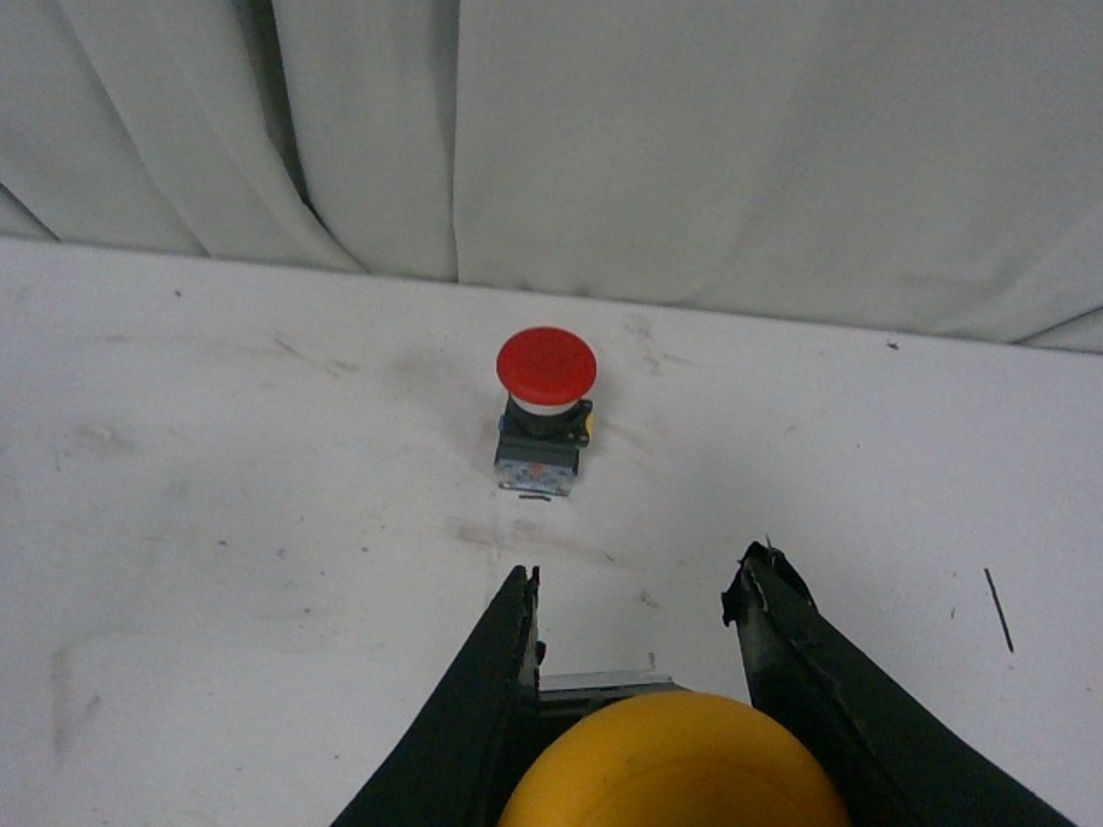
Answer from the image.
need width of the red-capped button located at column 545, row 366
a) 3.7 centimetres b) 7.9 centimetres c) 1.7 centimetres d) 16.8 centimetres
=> a
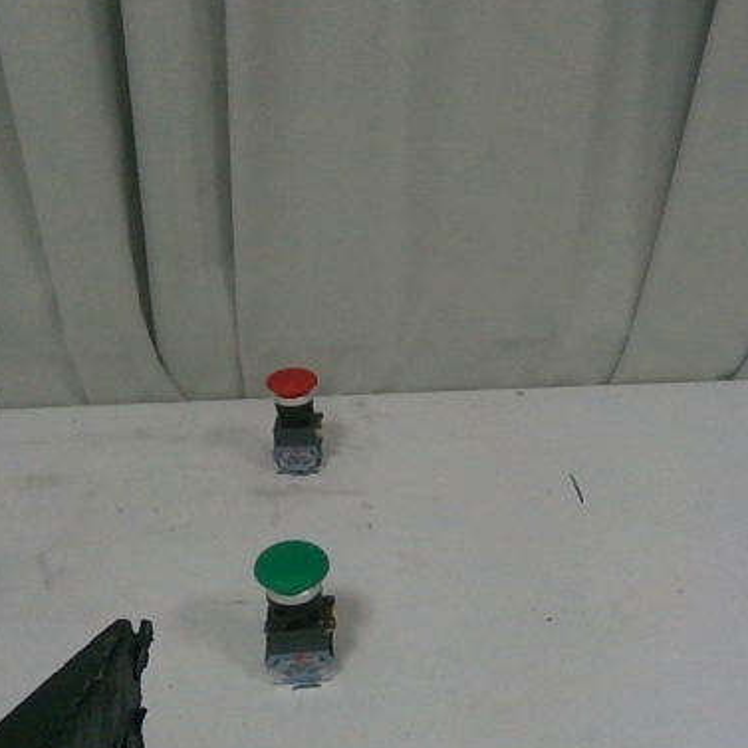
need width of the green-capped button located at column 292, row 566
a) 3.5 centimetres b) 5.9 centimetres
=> a
